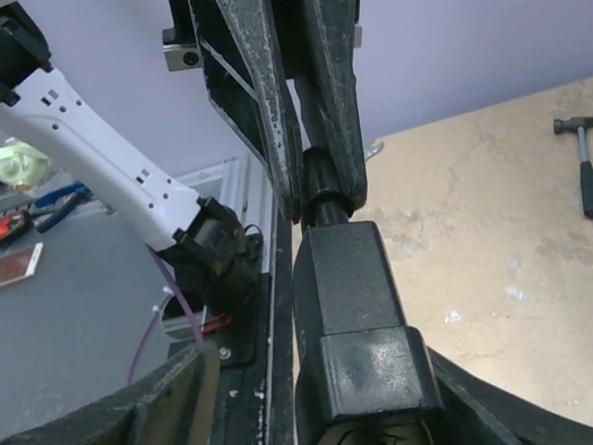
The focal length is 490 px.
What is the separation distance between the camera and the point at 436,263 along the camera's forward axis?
568 millimetres

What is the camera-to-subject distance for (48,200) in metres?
0.947

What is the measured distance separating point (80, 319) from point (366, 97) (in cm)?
52.8

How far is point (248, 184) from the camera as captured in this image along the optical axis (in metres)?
0.791

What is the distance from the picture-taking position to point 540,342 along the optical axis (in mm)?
461

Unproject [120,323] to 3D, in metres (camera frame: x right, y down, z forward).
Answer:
(-0.240, 0.138, 0.675)

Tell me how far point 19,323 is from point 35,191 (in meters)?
0.342

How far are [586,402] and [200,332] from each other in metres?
0.416

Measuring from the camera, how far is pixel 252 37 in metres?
0.144

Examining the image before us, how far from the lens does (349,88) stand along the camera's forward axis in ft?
0.476

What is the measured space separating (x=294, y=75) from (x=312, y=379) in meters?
0.104

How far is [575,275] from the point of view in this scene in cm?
49.3

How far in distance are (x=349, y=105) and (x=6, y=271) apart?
87.2 cm

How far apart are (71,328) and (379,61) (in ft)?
1.903

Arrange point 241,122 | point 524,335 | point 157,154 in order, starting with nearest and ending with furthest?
point 241,122
point 524,335
point 157,154

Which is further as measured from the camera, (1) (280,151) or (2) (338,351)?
(1) (280,151)

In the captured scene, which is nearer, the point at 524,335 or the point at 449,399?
the point at 449,399

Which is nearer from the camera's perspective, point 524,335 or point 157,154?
point 524,335

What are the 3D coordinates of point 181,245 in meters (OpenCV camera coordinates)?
(-0.118, 0.024, 0.510)

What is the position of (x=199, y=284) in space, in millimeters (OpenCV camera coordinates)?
(-107, 69, 547)

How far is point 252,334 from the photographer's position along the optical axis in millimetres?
579

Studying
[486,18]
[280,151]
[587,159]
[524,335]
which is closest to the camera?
[280,151]

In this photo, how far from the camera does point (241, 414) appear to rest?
518 mm
